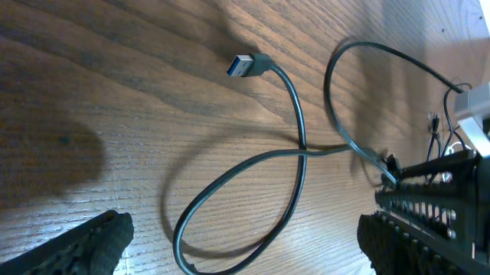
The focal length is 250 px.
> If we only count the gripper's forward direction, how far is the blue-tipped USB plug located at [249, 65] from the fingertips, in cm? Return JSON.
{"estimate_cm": 7.9}
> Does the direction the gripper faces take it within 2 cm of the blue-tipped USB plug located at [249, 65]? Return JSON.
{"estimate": false}
